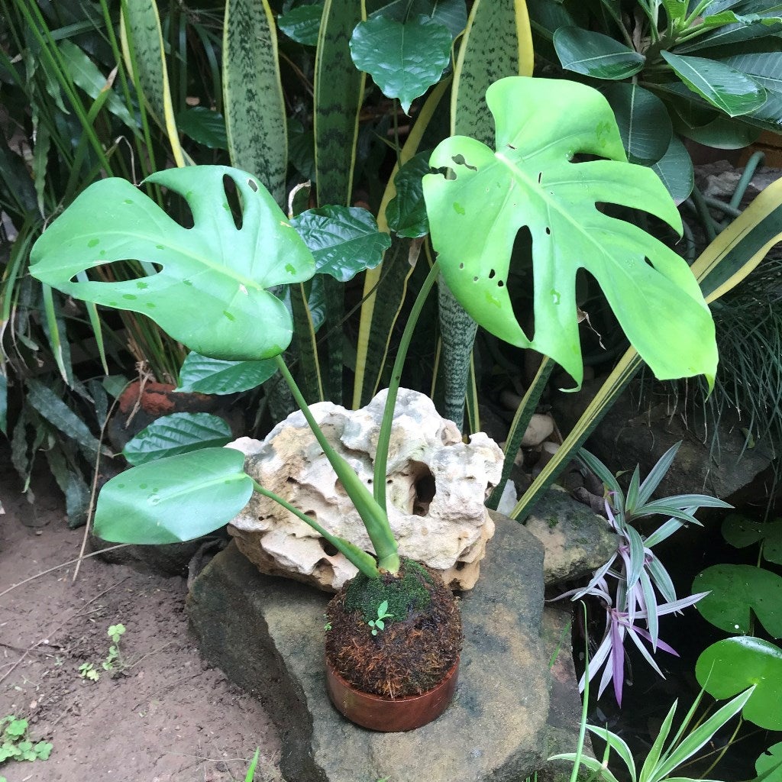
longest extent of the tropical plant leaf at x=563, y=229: 25cm
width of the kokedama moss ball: 11cm
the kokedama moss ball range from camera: 86cm
